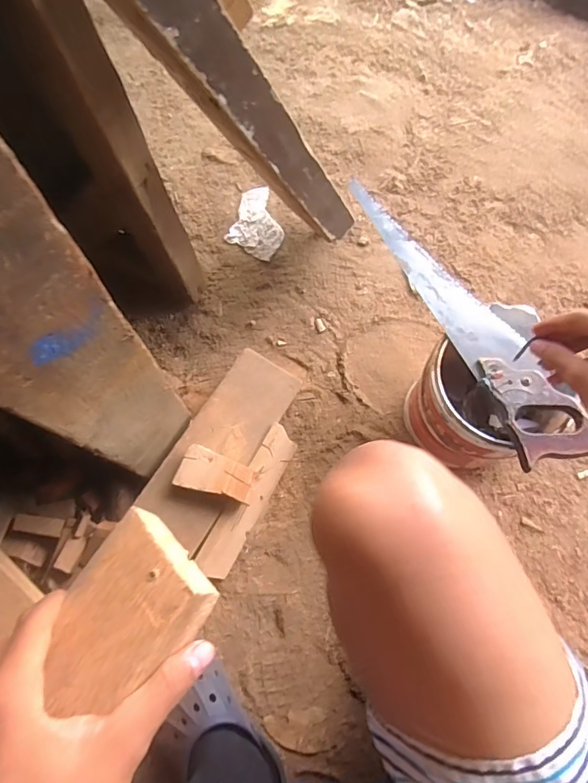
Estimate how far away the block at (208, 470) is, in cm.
61.7
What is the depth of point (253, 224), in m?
0.868
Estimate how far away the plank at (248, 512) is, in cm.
67.5
